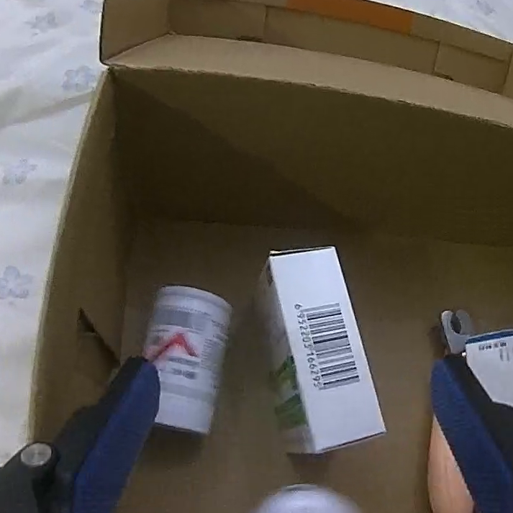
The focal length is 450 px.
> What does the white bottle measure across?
~1.3 in
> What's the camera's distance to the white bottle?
~6.5 in
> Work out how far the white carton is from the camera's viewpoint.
~6.3 in
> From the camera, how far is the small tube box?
~7.2 in
